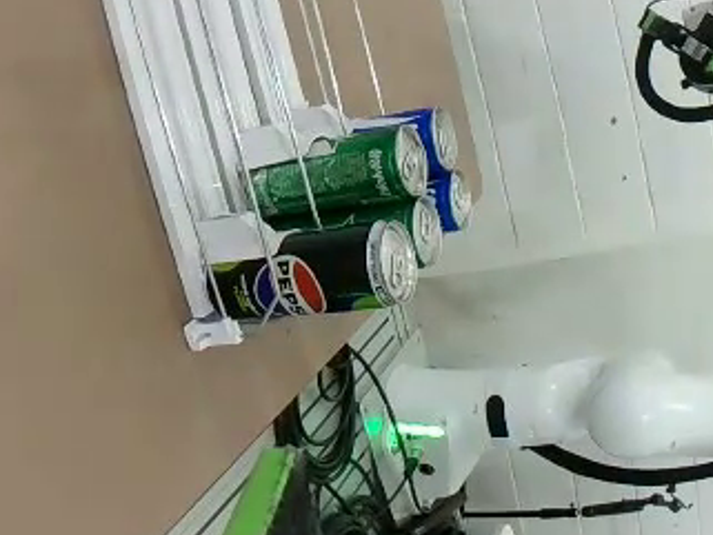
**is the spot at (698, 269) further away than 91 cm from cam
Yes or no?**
Yes.

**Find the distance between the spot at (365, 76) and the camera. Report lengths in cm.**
83.1 cm.

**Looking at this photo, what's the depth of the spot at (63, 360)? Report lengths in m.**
0.439 m.

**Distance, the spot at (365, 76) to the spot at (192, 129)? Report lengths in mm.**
323 mm.

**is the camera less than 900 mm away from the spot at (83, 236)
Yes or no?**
Yes.

